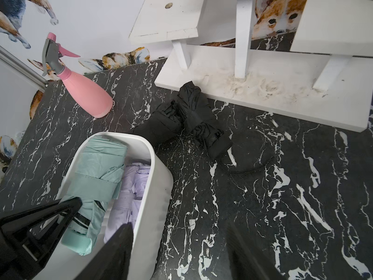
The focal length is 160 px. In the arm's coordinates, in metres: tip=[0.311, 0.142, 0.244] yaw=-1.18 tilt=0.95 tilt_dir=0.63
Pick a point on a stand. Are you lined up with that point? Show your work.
Stand: pixel (277, 97)
Going straight down, the gripper lands at: (218, 226)
Gap right in the image ≈ 0.150 m
Gap up in the image ≈ 0.237 m
Image right, in the arm's axes = (cos(yaw), sin(yaw)) = (cos(-1.18), sin(-1.18)) = (0.381, -0.925)
Image up, in the arm's axes = (-sin(yaw), cos(yaw)) = (0.925, 0.381)
Move = gap right · image right + gap up · image up = 0.150 · (0.381, -0.925) + 0.237 · (0.925, 0.381) = (0.276, -0.048) m
Goal = tip + move = (0.311, 0.142) + (0.276, -0.048) = (0.587, 0.094) m
Length of the move = √(0.276² + (-0.048)²) = 0.280 m
Lined up (within 0.02 m)? 0.280 ≥ 0.02, so no
